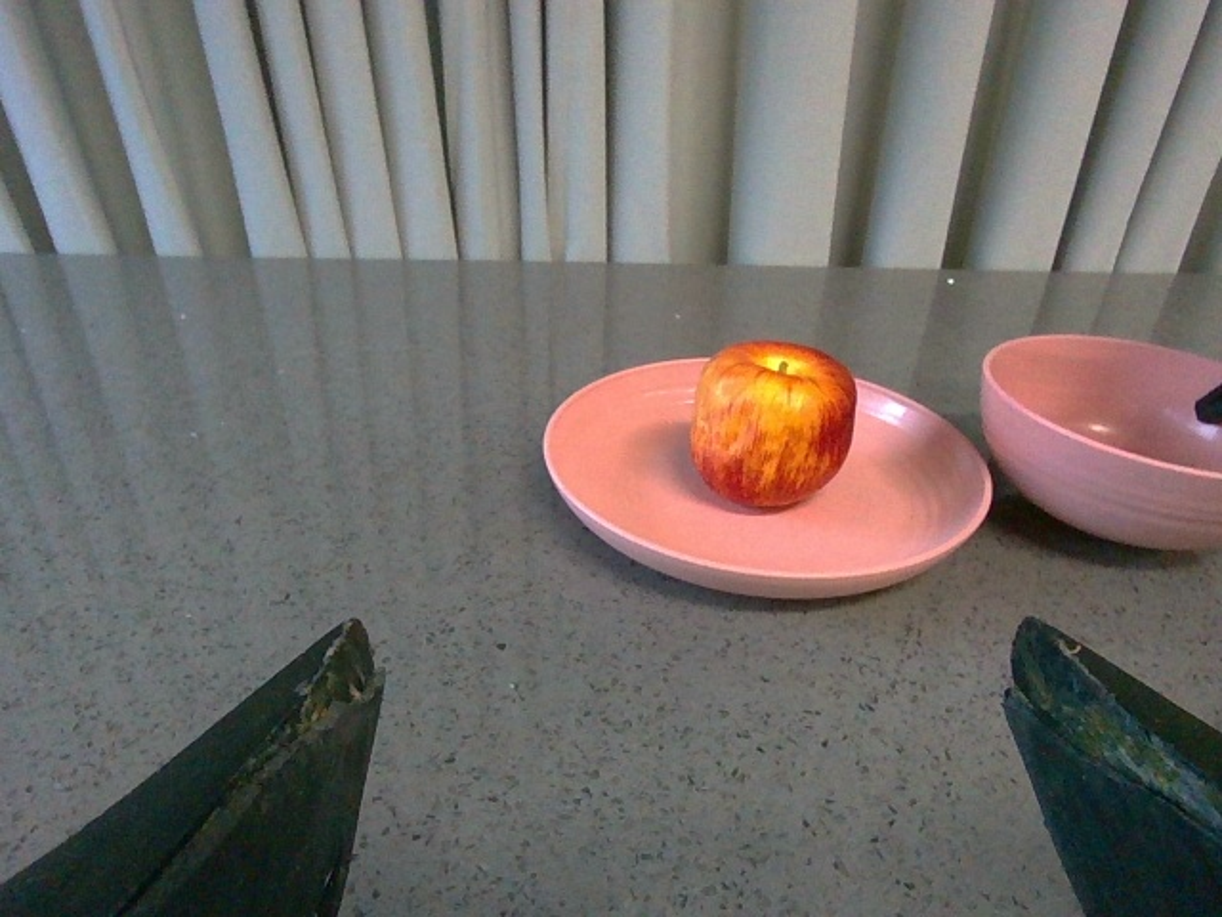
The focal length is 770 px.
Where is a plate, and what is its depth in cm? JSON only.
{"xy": [909, 495], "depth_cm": 34.1}
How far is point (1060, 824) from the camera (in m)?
0.088
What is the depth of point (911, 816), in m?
0.206
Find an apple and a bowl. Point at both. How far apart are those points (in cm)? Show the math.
Apple: pixel (774, 400), depth ≈ 29.8 cm
Bowl: pixel (1127, 419), depth ≈ 37.8 cm
Difference in the image plane ≈ 19.5 cm
Depth difference = 37.8 − 29.8 = 8.0 cm
Total distance = √(difference in the image plane² + depth difference²) = √(19.5² + 8.0²) = 21.1 cm
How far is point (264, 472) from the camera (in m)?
0.369
